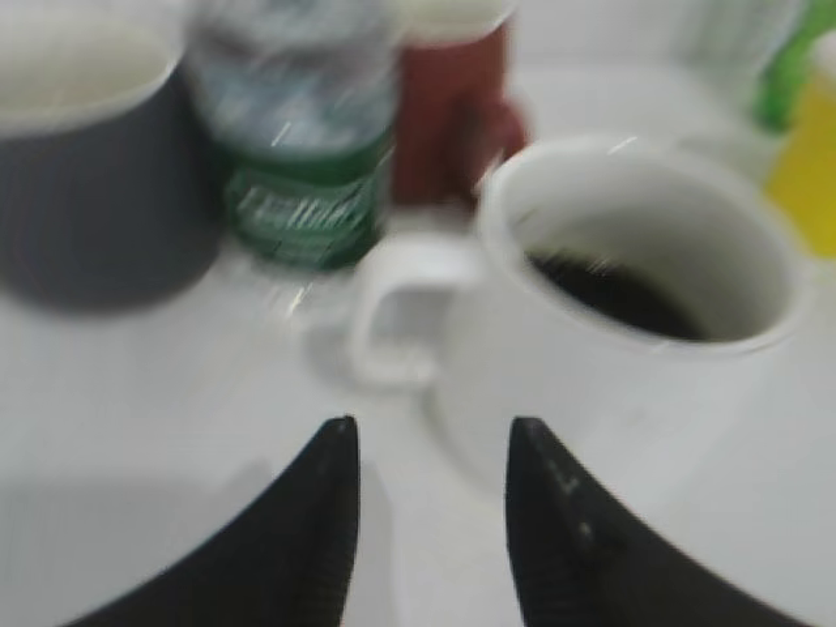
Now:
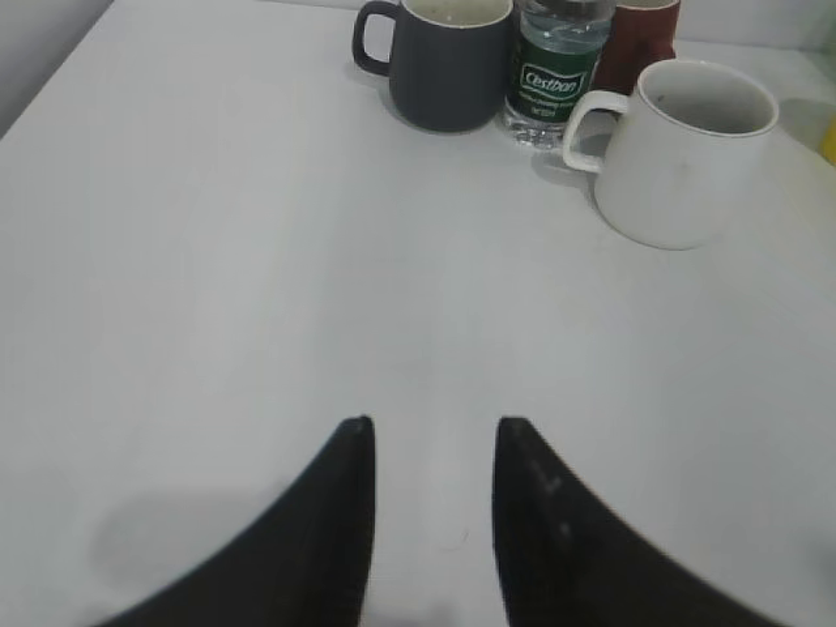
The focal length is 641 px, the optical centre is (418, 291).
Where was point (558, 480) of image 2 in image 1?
on the gripper
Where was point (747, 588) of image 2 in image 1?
out of view
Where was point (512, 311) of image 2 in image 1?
out of view
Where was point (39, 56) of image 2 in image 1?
out of view
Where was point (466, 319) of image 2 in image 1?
out of view
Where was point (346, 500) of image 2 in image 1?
on the gripper
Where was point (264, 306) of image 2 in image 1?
out of view
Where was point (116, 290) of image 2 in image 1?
out of view
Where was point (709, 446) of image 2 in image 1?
out of view
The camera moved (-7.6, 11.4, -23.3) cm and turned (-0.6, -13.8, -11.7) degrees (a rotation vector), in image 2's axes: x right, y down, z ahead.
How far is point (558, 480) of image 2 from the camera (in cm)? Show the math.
In image 1: it moves with the camera, so can't triangulate
Depth by eye: about 9.3 cm
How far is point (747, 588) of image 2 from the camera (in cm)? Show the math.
In image 1: out of view, so can't triangulate
Depth by eye: about 27.6 cm
